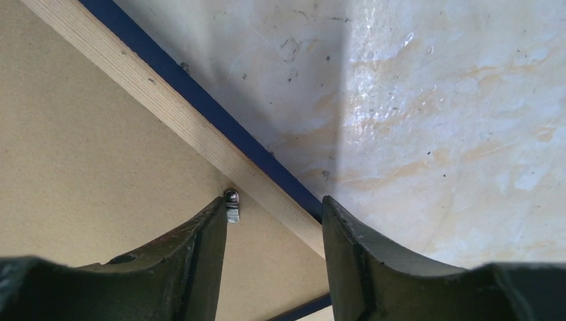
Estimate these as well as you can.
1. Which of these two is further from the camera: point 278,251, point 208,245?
point 278,251
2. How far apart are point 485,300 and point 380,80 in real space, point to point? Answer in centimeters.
10.3 cm
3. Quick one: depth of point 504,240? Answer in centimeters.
17.4 cm
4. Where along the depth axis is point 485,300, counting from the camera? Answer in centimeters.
3.6 cm
